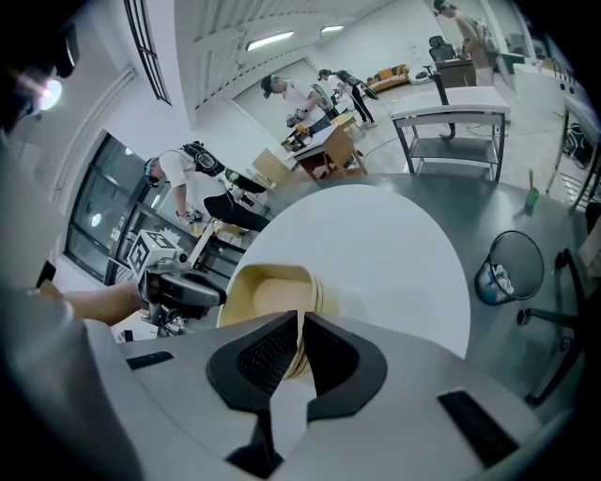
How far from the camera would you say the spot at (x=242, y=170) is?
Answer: 121.7 inches.
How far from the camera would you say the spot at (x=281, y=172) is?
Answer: 139.1 inches.
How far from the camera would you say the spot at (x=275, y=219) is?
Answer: 16.0 inches.
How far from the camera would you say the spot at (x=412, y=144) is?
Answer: 31.8 inches.
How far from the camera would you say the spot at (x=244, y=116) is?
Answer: 105.6 inches.
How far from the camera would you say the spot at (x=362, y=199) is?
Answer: 8.7 inches.
